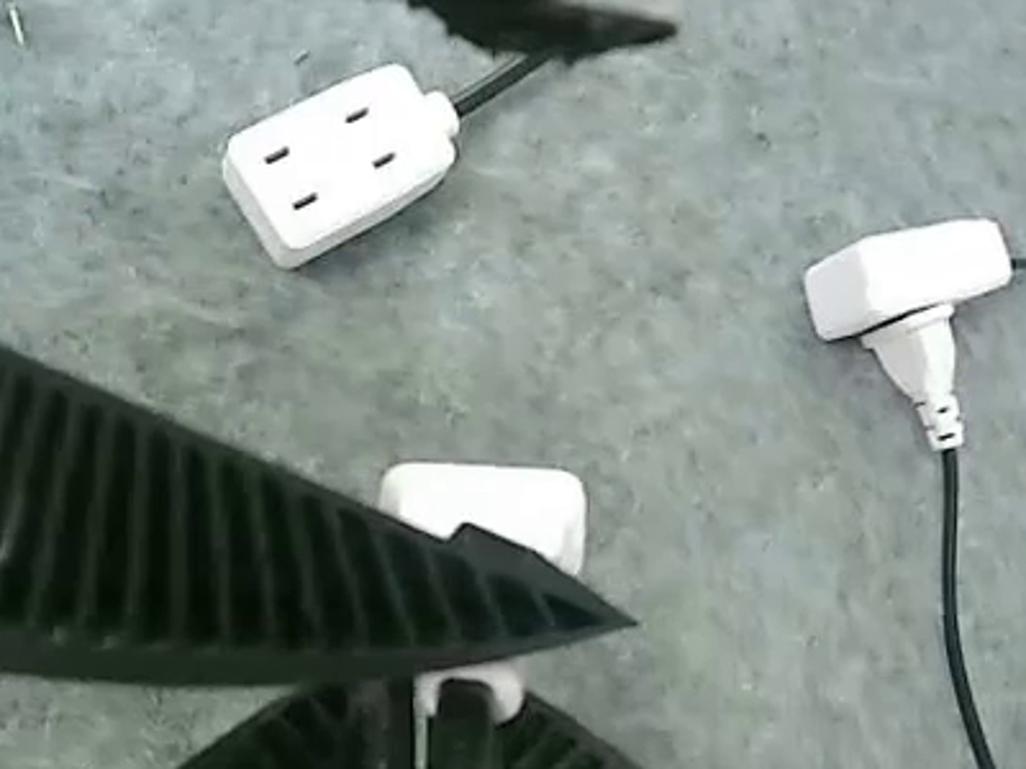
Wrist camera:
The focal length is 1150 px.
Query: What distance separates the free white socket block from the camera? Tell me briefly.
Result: 0.27 m or so.
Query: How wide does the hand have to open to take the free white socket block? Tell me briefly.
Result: About 0.03 m, judging by the image.
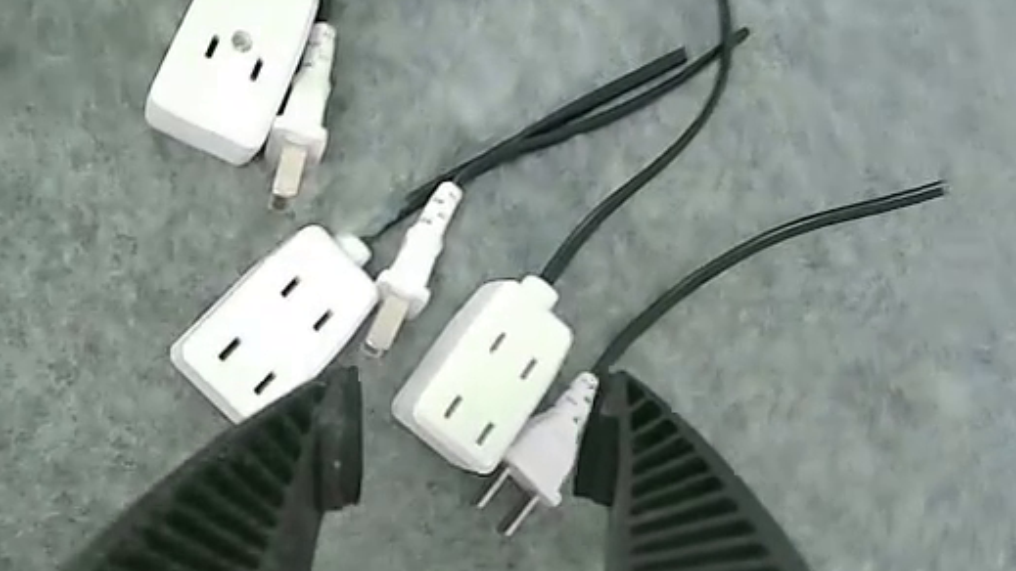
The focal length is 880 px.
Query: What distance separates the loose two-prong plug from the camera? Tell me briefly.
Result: 0.25 m or so.
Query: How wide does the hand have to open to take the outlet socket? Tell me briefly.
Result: About 0.03 m, judging by the image.
